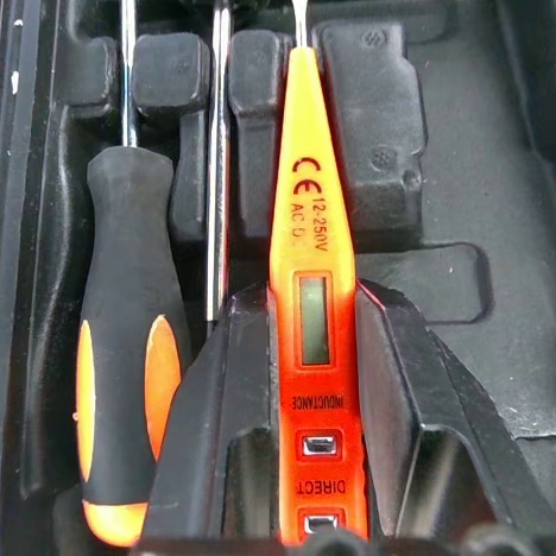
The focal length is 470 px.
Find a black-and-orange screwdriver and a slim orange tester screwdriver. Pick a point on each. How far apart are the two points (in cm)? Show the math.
Black-and-orange screwdriver: at (126, 379), depth ≈ 9.1 cm
Slim orange tester screwdriver: at (302, 213), depth ≈ 9.4 cm
Gap across the image ≈ 4.7 cm
Depth gap = 9.4 - 9.1 = 0.3 cm
Distance = √(gap across the image² + depth gap²) = √(4.7² + 0.3²) = 4.7 cm
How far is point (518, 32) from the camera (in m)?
0.117
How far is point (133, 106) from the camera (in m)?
0.110
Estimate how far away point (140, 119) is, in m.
0.111
